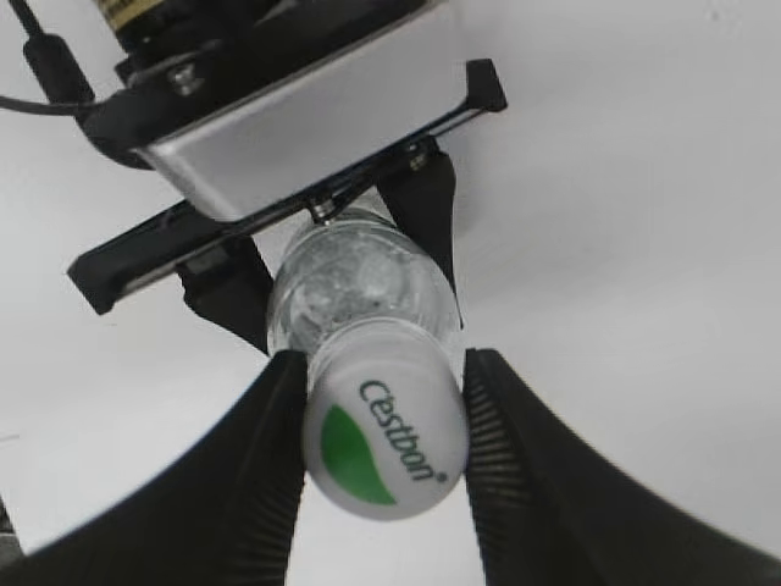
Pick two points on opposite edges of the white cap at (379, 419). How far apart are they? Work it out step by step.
True size ≈ 2.9 cm
Opposite edges: (305, 419), (465, 419)
Apparent size = 465 - 305 = 160 px
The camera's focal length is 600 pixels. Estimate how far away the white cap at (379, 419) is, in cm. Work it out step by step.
Distance from the camera = focal length · true size / apparent size = 600 · 2.9 / 160 = 10.9 cm
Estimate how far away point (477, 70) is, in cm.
21.8
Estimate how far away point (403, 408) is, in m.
0.106
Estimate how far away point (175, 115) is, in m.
0.121
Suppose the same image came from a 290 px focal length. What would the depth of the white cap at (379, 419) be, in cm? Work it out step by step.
Distance from the camera = focal length · true size / apparent size = 290 · 2.9 / 160 = 5.3 cm
